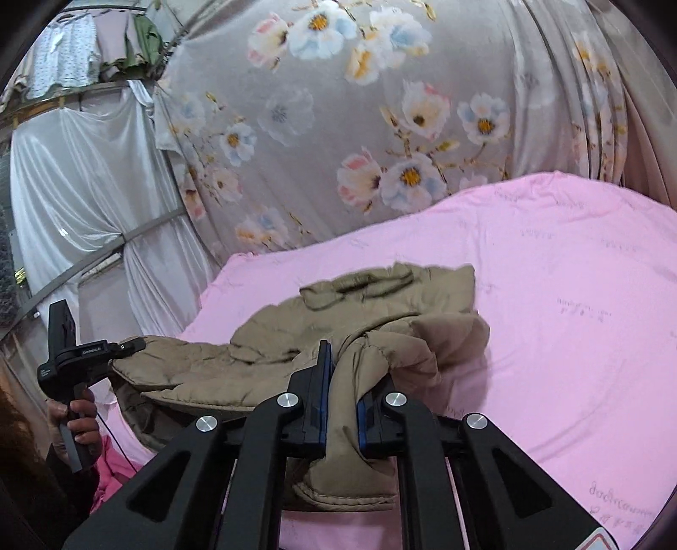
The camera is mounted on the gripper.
Distance from pixel <402, 83> to the grey floral curtain @ <381, 105> in cm? Answer: approximately 10.0 cm
In this image, is the grey floral curtain @ <381, 105> over 30 cm away from the camera? Yes or no? Answer: yes
Distance between pixel <203, 295> and pixel <555, 314> please
Measure in cm. Answer: approximately 116.8 cm
